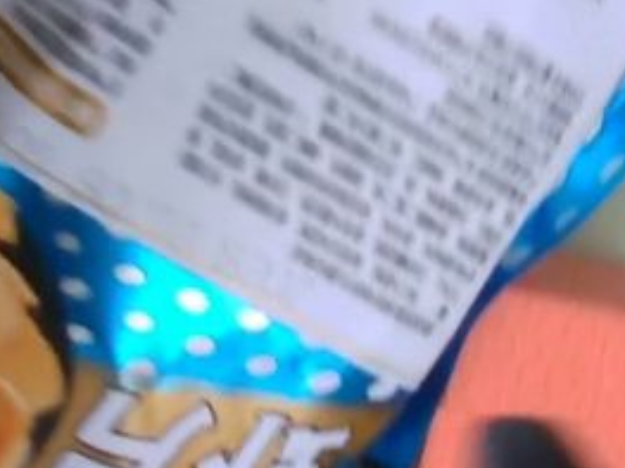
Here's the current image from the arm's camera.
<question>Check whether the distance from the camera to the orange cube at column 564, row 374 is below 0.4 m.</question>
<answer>yes</answer>
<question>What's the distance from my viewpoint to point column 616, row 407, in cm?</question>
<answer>~22.1 cm</answer>
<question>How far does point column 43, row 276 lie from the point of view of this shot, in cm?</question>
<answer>~19.1 cm</answer>
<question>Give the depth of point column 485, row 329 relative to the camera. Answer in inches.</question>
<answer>~8.5 in</answer>
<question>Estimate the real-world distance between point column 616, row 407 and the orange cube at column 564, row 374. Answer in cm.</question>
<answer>~0.9 cm</answer>
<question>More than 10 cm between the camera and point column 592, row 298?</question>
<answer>yes</answer>
